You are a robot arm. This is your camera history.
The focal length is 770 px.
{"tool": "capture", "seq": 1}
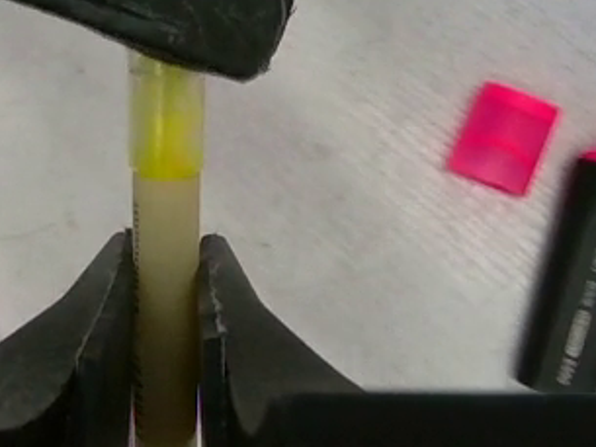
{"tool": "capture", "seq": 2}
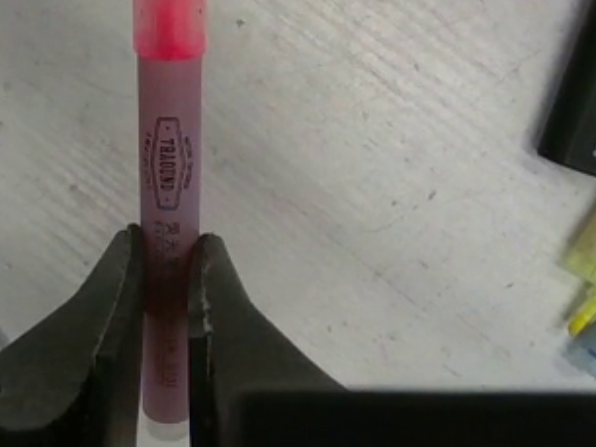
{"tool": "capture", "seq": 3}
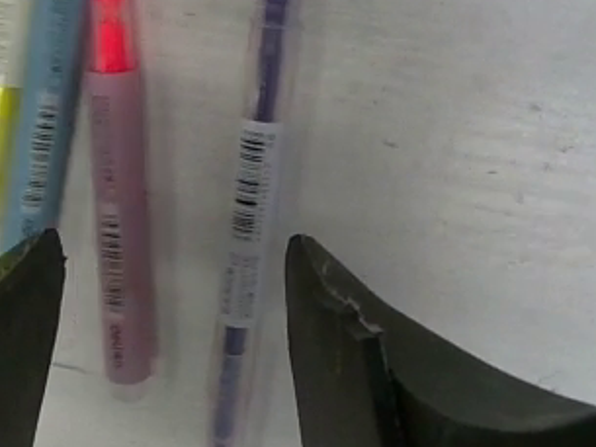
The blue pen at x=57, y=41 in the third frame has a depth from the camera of 15.2 centimeters.
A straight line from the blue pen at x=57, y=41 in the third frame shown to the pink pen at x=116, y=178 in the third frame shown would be 3.1 centimeters long.
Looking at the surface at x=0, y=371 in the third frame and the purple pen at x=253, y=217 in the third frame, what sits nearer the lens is the surface at x=0, y=371 in the third frame.
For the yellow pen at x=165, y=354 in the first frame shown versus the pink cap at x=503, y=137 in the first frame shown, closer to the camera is the yellow pen.
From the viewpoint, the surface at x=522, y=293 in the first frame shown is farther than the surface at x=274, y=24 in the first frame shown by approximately 15.8 centimeters.
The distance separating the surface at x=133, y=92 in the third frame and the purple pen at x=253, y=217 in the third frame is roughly 3.7 centimeters.
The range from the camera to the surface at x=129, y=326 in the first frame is 11.6 centimeters.
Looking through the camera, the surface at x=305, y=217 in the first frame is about 26.9 centimeters away.
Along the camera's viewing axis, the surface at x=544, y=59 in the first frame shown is 26.0 centimeters out.
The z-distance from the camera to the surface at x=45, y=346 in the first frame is 8.9 centimeters.
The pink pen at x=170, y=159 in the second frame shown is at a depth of 13.0 centimeters.
